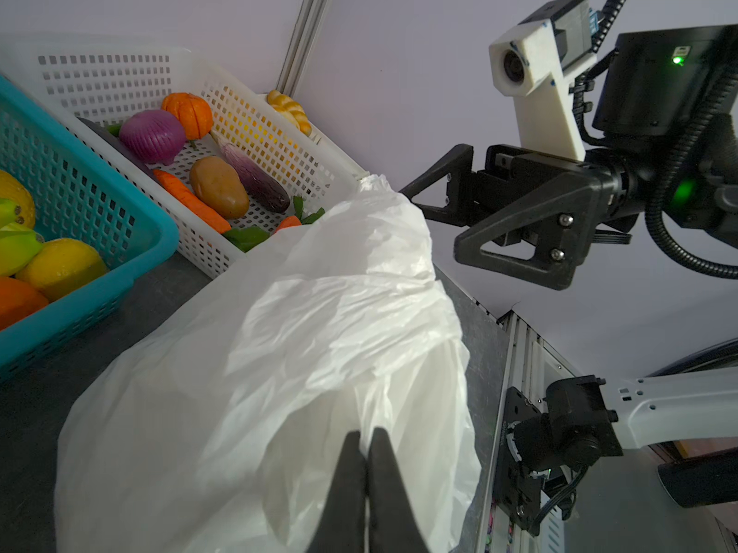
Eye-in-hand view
**Question:** What's the z-distance of the surface at [700, 355] from the camera (mm)? Reply in plain English.
**Answer:** The camera sees the surface at [700, 355] at a depth of 614 mm.

**Question:** For this image, is the surface at [649, 489] less than 300 mm away from the camera?
**Answer:** No

**Question:** Is the surface at [439, 295] nearer than 60 mm to the camera or not?
**Answer:** No

**Question:** At what distance from the camera does the surface at [104, 231] appear (mm)? Reply in plain English.
**Answer:** In this image, the depth of the surface at [104, 231] is roughly 283 mm.

